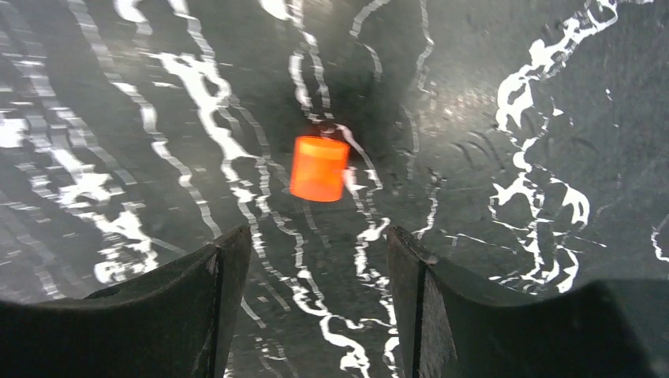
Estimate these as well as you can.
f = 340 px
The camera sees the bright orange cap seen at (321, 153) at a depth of 6.9 inches.
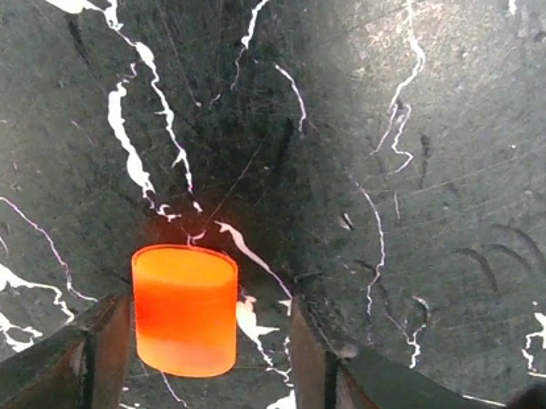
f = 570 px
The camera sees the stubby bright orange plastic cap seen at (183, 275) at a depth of 5.5 inches.
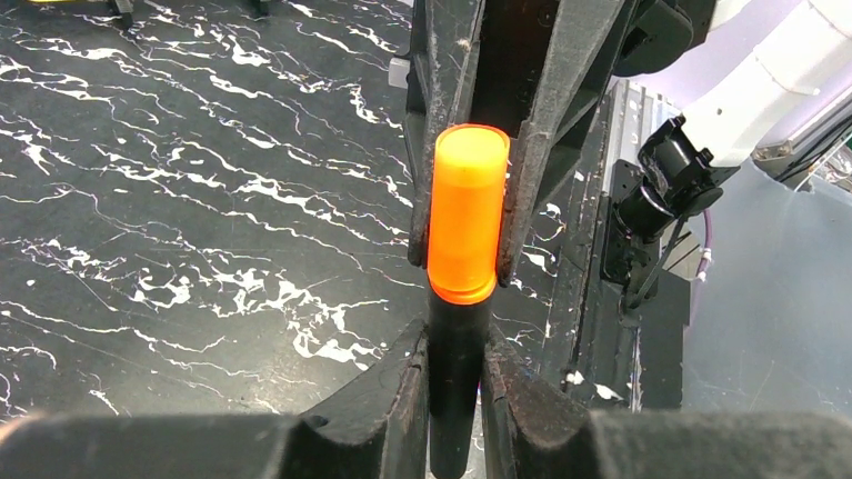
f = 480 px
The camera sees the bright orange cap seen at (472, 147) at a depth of 3.7 inches.
